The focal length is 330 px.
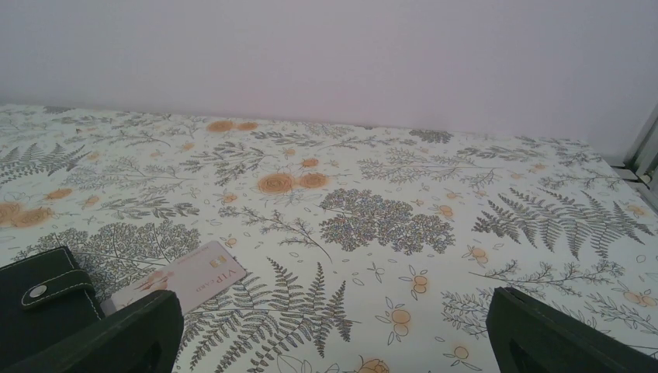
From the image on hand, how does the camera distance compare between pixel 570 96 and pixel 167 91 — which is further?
pixel 167 91

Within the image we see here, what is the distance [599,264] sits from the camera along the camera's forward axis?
26.5 cm

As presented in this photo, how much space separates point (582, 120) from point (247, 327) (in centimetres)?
46.0

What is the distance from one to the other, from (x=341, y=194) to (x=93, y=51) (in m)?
0.45

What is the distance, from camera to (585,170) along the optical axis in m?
0.38

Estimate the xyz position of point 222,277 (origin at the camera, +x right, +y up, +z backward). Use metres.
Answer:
(-0.084, -0.068, -0.257)

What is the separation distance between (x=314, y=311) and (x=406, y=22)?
0.34m

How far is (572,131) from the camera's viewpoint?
1.408ft

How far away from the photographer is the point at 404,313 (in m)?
0.23

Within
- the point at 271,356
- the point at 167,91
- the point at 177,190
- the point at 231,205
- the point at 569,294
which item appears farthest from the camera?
the point at 167,91

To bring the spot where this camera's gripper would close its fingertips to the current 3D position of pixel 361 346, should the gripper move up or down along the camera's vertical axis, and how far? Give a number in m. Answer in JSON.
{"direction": "down", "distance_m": 0.067}

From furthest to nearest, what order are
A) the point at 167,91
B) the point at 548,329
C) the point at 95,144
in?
the point at 167,91, the point at 95,144, the point at 548,329

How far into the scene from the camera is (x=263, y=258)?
0.28 metres

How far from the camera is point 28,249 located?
288 mm

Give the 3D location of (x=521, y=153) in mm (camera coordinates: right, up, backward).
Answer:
(238, 45, -412)

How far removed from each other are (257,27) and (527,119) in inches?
14.63

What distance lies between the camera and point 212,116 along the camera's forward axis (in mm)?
525

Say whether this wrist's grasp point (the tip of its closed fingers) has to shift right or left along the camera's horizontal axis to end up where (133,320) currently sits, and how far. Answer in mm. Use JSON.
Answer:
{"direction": "left", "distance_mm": 47}

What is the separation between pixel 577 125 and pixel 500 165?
13.4cm

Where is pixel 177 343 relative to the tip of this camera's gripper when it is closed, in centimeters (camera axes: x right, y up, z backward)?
(-4.6, -1.0, 0.0)

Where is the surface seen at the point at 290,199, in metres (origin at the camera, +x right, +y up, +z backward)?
(-0.041, -0.010, -0.342)

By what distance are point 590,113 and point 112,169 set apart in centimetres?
59.0

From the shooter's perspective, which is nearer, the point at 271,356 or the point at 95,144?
the point at 271,356

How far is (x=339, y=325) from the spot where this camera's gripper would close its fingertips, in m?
0.14

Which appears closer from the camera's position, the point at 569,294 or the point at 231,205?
the point at 569,294

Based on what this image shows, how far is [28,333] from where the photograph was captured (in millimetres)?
207

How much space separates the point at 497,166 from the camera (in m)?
0.39
